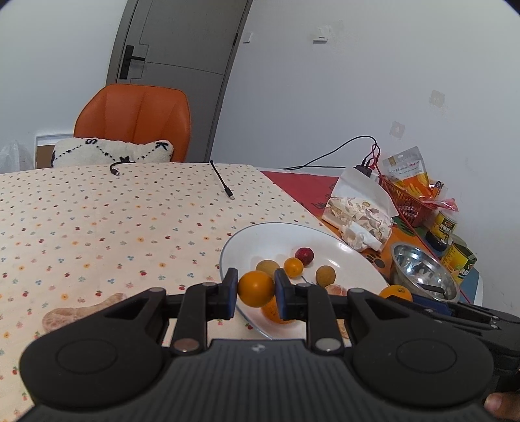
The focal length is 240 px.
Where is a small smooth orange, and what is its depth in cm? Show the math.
Location: (293, 267)
Edges: (289, 258), (298, 276)
Apparent size = √((298 - 289)² + (276 - 258)²) = 20 px
True size ≈ 2.4 cm
Depth = focal length · true size / apparent size = 240 · 2.4 / 20 = 28.8 cm
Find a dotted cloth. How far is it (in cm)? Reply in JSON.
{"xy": [84, 235], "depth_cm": 24.9}
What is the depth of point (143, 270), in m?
0.240
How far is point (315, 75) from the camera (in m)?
1.004
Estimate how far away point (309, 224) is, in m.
0.433
